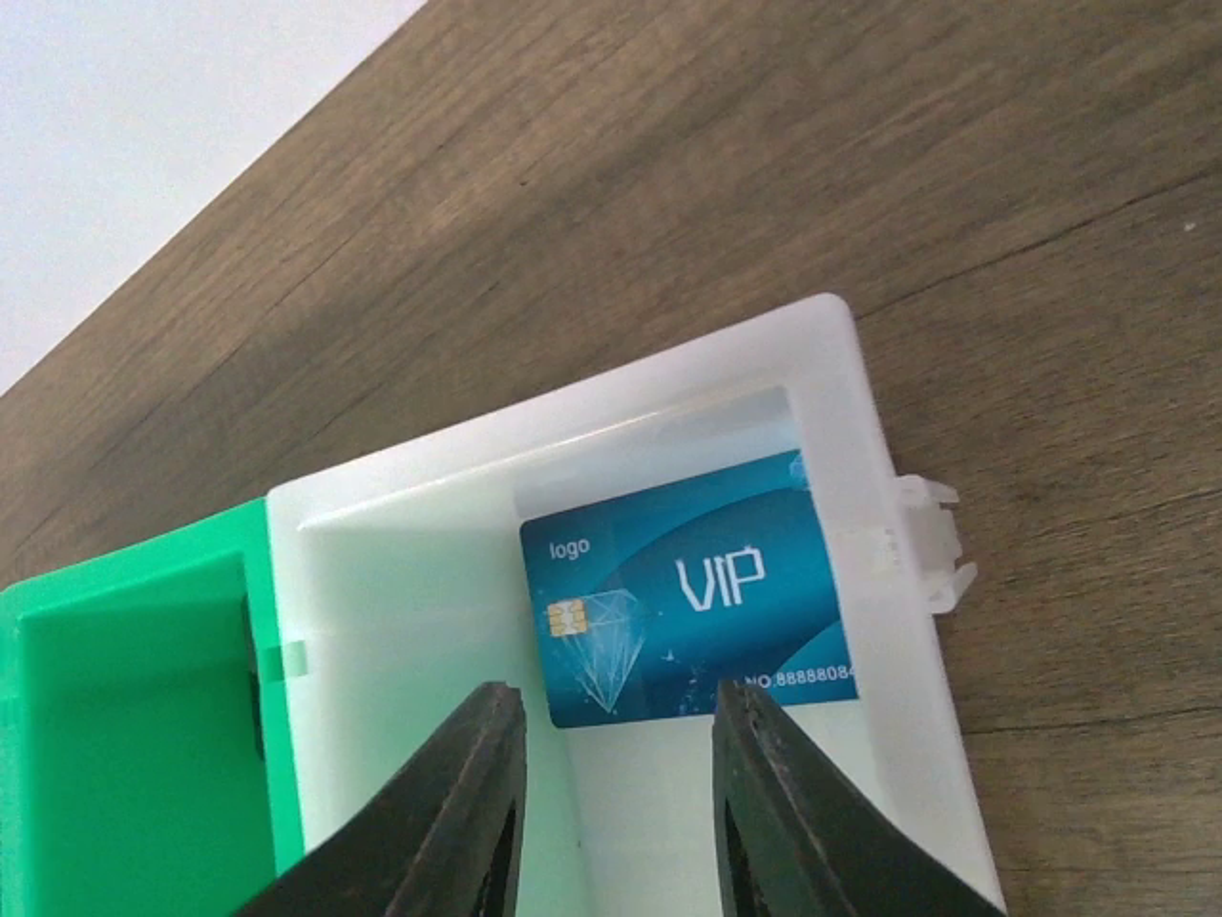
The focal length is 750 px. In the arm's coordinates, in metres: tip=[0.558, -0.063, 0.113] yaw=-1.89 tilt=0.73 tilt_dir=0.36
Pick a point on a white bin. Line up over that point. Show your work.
White bin: at (877, 480)
Spot straight below the gripper: (793, 651)
Offset right in the image ≈ 0.029 m
Offset up in the image ≈ 0.032 m
Image right, in the arm's axes = (cos(yaw), sin(yaw)) = (cos(-1.89), sin(-1.89)) = (-0.314, -0.949)
Image up, in the arm's axes = (-sin(yaw), cos(yaw)) = (0.949, -0.314)
Move = offset right × image right + offset up × image up = 0.029 × (-0.314, -0.949) + 0.032 × (0.949, -0.314) = (0.021, -0.038) m
Goal = tip + move = (0.558, -0.063) + (0.021, -0.038) = (0.579, -0.101) m
Distance to move = √(0.021² + (-0.038)²) = 0.043 m
Already lined up (within 0.02 m)? 0.043 ≥ 0.02, so no
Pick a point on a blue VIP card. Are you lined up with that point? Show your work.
Blue VIP card: at (697, 602)
Spot straight below the gripper: (793, 651)
Offset right in the image ≈ -0.022 m
Offset up in the image ≈ 0.010 m
Image right, in the arm's axes = (cos(yaw), sin(yaw)) = (cos(-1.89), sin(-1.89)) = (-0.314, -0.949)
Image up, in the arm's axes = (-sin(yaw), cos(yaw)) = (0.949, -0.314)
Move = offset right × image right + offset up × image up = -0.022 × (-0.314, -0.949) + 0.010 × (0.949, -0.314) = (0.016, 0.018) m
Goal = tip + move = (0.558, -0.063) + (0.016, 0.018) = (0.574, -0.045) m
Distance to move = √(0.016² + 0.018²) = 0.024 m
Lined up (within 0.02 m)? 0.024 ≥ 0.02, so no
